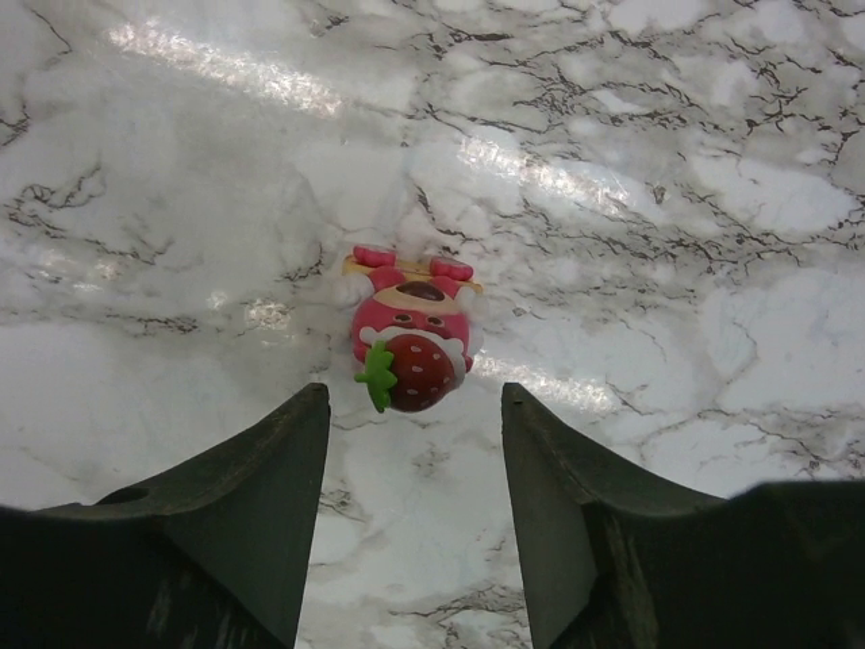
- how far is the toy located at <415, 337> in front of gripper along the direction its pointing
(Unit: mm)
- 9 mm
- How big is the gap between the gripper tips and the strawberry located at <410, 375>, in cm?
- 1.5 cm
